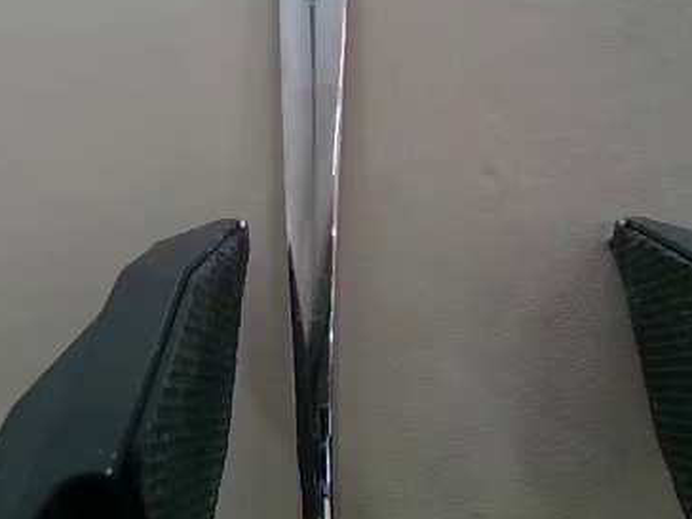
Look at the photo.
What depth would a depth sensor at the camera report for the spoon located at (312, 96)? 112 mm
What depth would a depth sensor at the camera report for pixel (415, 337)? 101 mm
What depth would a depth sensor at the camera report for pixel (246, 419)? 100 mm
